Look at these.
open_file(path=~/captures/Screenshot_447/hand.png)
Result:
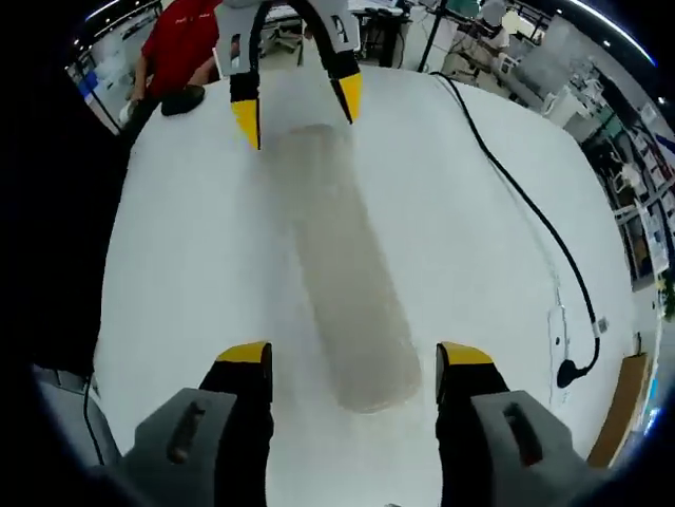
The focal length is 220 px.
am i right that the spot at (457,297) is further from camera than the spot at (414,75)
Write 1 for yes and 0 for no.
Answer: 0
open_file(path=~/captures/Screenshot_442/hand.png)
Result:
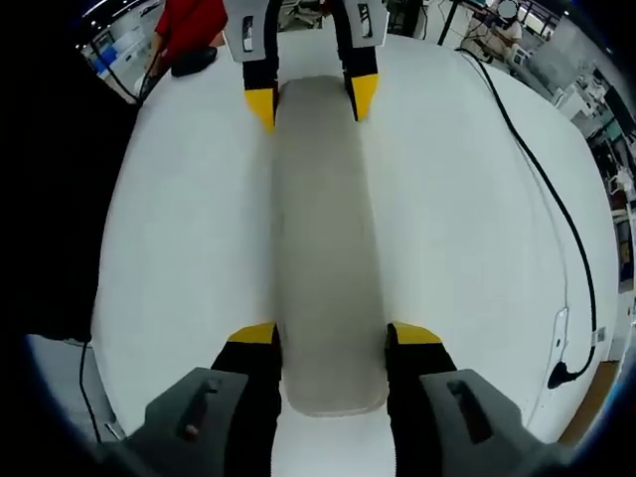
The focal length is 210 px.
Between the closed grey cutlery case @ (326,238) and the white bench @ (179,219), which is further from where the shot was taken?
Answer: The white bench
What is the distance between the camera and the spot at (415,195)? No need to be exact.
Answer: 14 cm
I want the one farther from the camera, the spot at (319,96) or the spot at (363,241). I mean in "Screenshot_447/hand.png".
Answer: The spot at (319,96)
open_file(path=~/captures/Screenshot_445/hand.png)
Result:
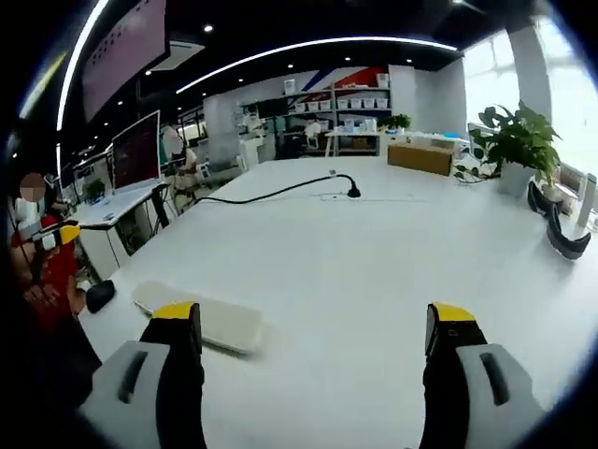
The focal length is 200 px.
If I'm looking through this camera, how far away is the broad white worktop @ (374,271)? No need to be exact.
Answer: 27 cm
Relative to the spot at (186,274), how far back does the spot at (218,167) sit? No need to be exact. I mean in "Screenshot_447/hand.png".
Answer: 4 cm
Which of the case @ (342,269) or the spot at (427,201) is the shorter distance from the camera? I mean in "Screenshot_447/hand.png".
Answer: The case @ (342,269)
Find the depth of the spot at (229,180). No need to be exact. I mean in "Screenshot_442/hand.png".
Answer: 14 cm
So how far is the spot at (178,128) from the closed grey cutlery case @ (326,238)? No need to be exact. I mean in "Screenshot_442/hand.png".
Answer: 21 cm
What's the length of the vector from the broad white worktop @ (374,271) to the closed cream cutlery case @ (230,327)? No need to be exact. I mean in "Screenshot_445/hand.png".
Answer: 21 cm
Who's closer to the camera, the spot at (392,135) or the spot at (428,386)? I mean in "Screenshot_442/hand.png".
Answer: The spot at (428,386)
